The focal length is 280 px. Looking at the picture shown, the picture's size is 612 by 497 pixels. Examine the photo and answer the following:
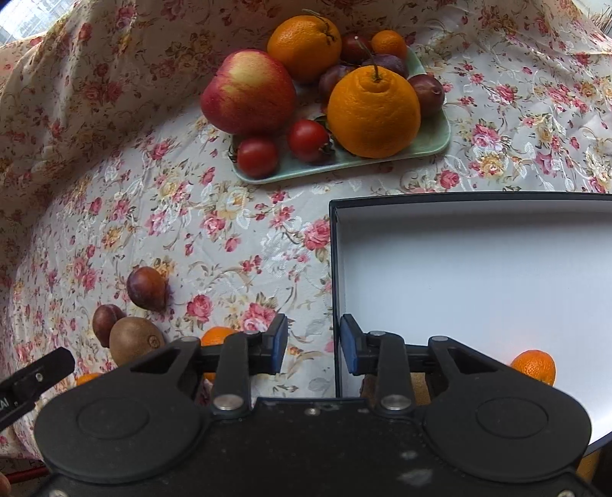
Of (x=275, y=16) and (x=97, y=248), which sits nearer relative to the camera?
(x=275, y=16)

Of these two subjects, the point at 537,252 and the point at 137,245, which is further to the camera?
the point at 137,245

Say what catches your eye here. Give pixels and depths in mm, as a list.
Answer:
- white-lined box [478, 267]: 182 mm
- tangerine [533, 366]: 138 mm
- apple [248, 91]: 173 mm
- green plate [432, 140]: 207 mm

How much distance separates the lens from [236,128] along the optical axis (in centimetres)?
19.7

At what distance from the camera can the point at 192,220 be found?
0.23 m

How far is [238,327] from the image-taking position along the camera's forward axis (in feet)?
0.68

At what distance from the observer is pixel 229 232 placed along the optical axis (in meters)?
0.23

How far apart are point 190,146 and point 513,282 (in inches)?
12.23

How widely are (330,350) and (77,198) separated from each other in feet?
1.20

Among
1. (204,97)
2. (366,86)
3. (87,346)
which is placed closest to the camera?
(366,86)

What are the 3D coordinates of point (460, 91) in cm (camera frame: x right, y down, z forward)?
(14.1, -15.3, 21.7)

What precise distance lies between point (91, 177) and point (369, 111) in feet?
1.13

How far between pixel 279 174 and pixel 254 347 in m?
0.16

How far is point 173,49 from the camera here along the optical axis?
20.4cm

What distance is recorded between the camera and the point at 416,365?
3.36 inches

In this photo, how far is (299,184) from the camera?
0.22 meters

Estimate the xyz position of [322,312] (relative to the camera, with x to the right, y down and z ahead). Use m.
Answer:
(0.006, 0.043, 0.199)

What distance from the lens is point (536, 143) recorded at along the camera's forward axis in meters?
0.19
